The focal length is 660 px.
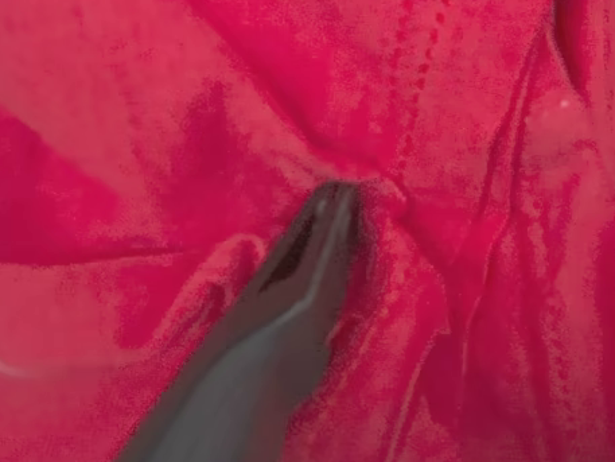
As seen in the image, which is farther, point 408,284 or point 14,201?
point 14,201

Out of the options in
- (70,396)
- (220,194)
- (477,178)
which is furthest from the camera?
(70,396)

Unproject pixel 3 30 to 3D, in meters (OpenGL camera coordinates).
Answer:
(-0.048, 0.033, -0.115)

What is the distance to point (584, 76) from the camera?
0.269 ft

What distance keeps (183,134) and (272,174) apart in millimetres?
16

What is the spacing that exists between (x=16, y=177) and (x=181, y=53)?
44 mm

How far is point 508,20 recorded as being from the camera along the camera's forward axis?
0.272ft

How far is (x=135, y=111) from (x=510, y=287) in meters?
0.065

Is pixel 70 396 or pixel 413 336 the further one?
pixel 70 396

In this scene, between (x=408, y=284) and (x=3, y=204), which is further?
(x=3, y=204)

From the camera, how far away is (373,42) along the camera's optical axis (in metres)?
0.094

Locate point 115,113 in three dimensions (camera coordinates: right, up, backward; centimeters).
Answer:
(-3.0, 1.9, -11.3)

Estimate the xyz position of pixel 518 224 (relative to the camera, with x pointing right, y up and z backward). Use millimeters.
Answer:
(30, 1, -91)

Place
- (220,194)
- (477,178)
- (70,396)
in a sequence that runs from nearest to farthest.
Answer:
1. (477,178)
2. (220,194)
3. (70,396)

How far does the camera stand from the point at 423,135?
93 millimetres

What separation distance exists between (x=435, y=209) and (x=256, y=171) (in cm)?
2.9

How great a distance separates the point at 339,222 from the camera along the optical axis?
95 mm

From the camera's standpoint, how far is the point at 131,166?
0.116m

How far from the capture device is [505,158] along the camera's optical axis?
8.9cm

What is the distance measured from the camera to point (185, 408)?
0.073m

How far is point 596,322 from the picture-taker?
8.9cm

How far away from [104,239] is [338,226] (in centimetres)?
4.9

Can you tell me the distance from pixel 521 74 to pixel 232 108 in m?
0.045
